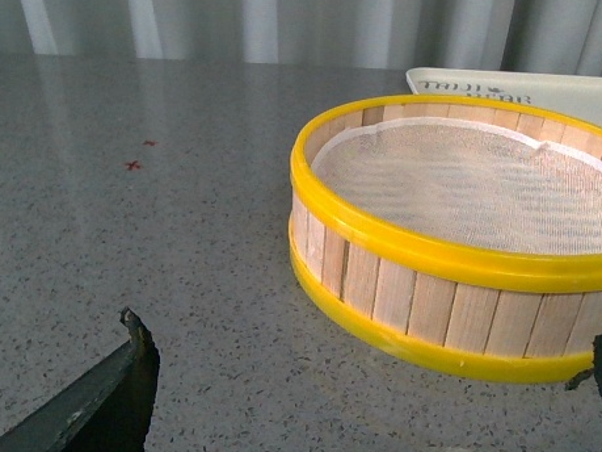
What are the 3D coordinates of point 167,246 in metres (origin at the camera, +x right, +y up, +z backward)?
(-0.082, -0.013, -0.327)

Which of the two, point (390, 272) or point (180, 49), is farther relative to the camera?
point (180, 49)

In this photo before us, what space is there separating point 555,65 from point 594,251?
1.698 feet

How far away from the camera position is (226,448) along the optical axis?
0.663 feet

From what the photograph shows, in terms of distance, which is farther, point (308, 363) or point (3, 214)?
point (3, 214)

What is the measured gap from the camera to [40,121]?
1.682ft

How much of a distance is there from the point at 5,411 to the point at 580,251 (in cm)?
28.5

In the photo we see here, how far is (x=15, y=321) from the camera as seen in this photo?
0.873 ft

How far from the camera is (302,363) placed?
9.51 inches

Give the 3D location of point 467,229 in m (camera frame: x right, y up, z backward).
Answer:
(0.095, -0.002, -0.293)

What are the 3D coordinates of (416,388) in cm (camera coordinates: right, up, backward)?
(5.2, -7.2, -22.9)

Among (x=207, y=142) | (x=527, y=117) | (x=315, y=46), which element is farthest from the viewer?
(x=315, y=46)

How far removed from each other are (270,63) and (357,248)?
55.3 centimetres

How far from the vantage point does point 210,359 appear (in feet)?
0.800

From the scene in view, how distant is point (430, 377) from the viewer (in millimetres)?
235

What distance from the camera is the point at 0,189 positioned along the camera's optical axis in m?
0.389

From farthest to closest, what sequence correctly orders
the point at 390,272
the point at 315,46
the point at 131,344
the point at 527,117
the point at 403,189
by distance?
1. the point at 315,46
2. the point at 527,117
3. the point at 403,189
4. the point at 390,272
5. the point at 131,344

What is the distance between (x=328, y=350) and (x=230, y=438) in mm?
64

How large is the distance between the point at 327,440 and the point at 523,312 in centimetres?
9.6

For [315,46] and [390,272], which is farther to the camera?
[315,46]

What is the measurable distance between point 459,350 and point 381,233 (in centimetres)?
6.3

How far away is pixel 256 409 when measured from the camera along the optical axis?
219mm

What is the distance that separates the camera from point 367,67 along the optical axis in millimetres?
734
